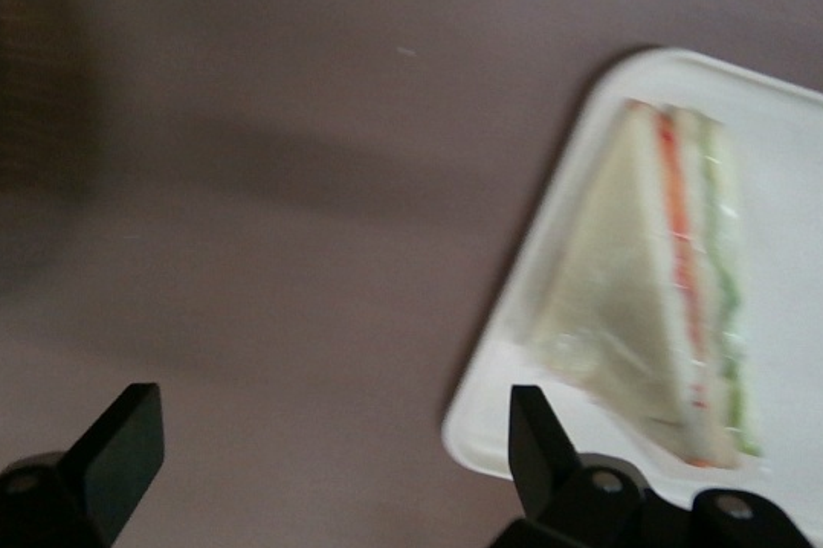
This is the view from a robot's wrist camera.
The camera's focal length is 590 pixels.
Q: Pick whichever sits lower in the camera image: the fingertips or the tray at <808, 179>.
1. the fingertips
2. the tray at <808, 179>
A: 1
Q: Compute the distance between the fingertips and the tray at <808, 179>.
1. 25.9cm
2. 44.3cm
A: 1
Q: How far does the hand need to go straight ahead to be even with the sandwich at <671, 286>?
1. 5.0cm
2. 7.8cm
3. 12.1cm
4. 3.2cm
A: 3
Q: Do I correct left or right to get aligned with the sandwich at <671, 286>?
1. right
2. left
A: 1
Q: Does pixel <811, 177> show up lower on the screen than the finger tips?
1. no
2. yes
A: 1
